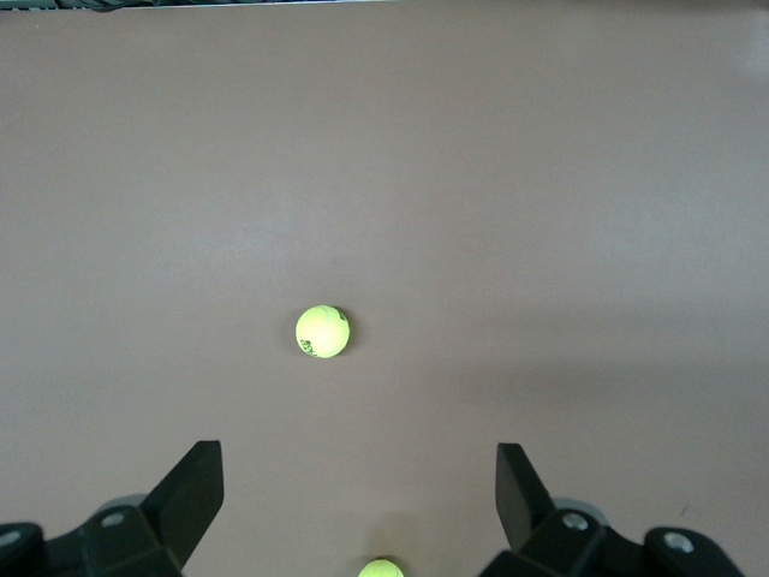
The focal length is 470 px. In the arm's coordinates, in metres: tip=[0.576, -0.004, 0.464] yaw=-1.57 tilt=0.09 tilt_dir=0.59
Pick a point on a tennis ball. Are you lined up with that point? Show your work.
Tennis ball: at (321, 327)
Spot straight below the gripper: (399, 335)
Gap right in the image ≈ -0.095 m
Gap up in the image ≈ 0.017 m
Image right, in the arm's axes = (cos(yaw), sin(yaw)) = (cos(-1.57), sin(-1.57)) = (0.001, -1.000)
Image up, in the arm's axes = (-sin(yaw), cos(yaw)) = (1.000, 0.001)
Move = gap right × image right + gap up × image up = -0.095 × (0.001, -1.000) + 0.017 × (1.000, 0.001) = (0.017, 0.095) m
Goal = tip + move = (0.576, -0.004) + (0.017, 0.095) = (0.593, 0.091) m
Length of the move = √(0.017² + 0.095²) = 0.097 m
Lined up (within 0.02 m)? 0.097 ≥ 0.02, so no
